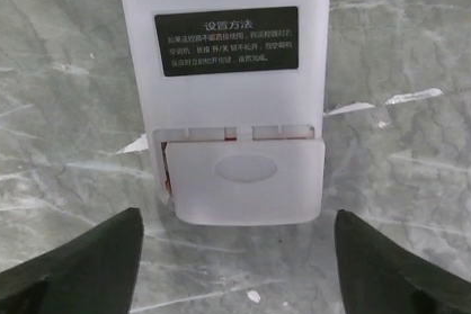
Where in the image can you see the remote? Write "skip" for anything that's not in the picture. x=220, y=99
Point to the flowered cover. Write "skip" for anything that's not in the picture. skip
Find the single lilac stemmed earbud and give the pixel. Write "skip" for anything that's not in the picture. skip
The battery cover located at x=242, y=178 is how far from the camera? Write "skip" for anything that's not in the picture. About 140 mm from the camera.
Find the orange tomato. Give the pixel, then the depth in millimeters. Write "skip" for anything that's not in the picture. skip
